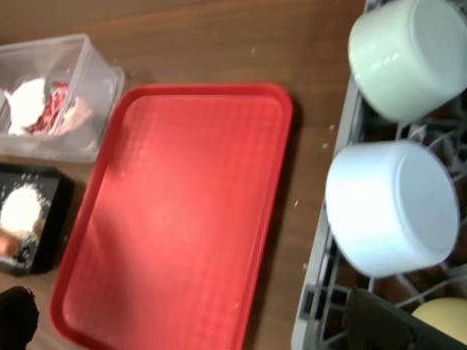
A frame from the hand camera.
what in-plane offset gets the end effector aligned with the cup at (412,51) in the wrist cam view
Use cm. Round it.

19 to the right, 6 up

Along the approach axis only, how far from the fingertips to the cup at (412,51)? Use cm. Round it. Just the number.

23

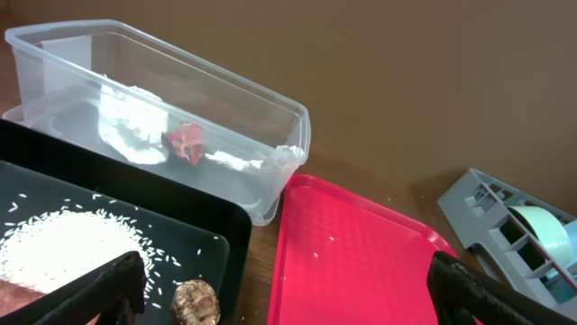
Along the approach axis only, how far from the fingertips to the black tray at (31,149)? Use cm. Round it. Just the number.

18

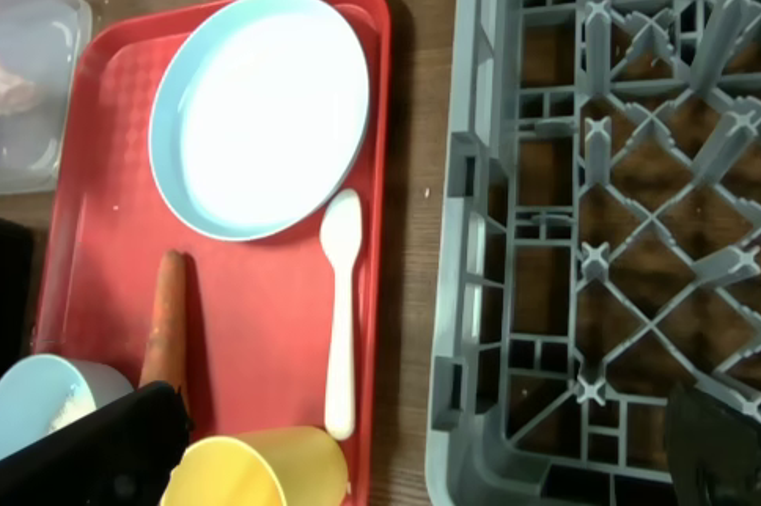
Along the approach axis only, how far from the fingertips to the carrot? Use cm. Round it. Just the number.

21

